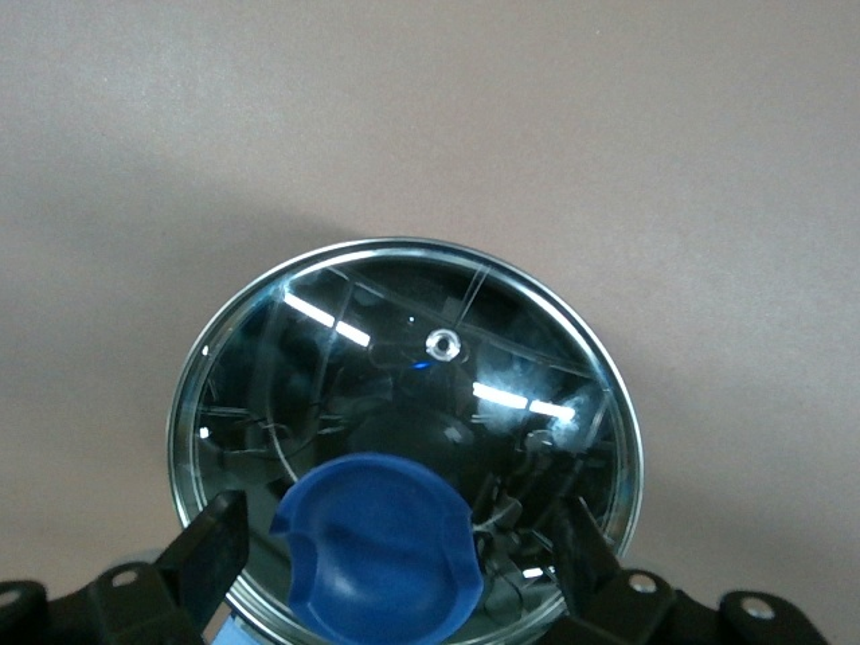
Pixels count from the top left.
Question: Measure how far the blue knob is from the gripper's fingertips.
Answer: 20 mm

